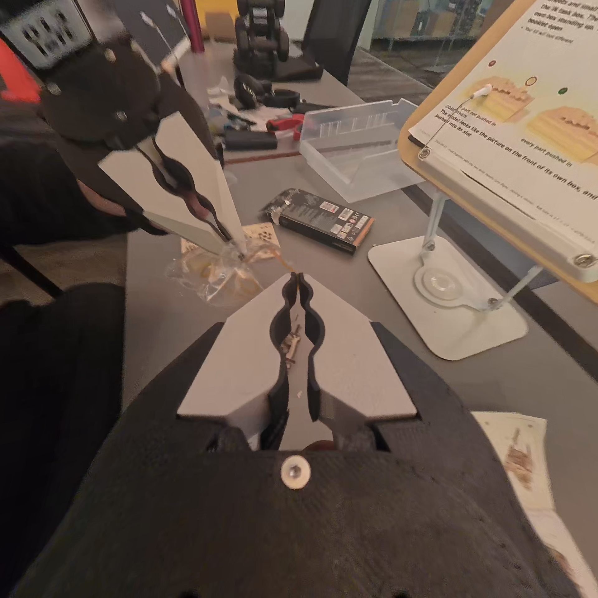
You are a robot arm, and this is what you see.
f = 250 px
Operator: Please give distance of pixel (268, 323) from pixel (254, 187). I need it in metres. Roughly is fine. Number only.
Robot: 0.53
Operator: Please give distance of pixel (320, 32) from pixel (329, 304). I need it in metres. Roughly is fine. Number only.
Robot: 1.82
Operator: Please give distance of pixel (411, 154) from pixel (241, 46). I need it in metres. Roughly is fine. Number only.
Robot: 0.92
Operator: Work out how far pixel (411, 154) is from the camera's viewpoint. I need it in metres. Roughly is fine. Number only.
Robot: 0.33
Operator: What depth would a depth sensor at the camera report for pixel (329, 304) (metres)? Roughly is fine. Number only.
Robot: 0.10
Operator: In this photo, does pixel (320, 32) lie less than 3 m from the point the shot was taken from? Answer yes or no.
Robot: Yes.
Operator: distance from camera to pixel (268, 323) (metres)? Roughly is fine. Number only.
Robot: 0.09
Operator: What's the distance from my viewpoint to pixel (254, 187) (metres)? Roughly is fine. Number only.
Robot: 0.55
